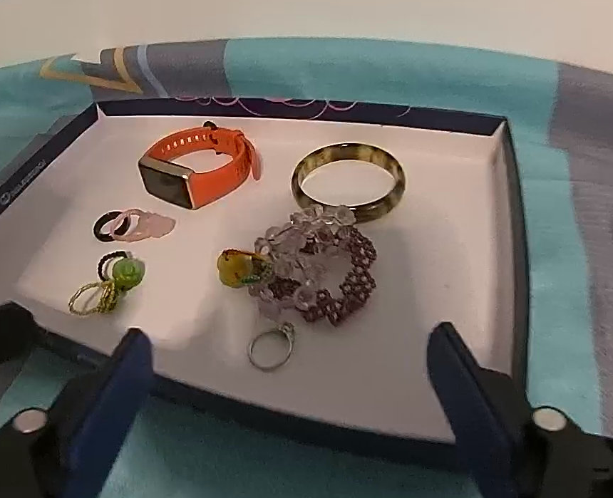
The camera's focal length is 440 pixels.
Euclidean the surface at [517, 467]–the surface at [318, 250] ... 0.137 m
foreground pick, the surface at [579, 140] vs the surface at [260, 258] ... The surface at [260, 258]
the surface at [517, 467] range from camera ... 0.065 m
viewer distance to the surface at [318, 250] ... 0.192 m
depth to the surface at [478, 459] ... 0.078 m
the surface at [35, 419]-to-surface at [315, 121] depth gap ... 0.193 m
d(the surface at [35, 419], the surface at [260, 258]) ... 0.131 m
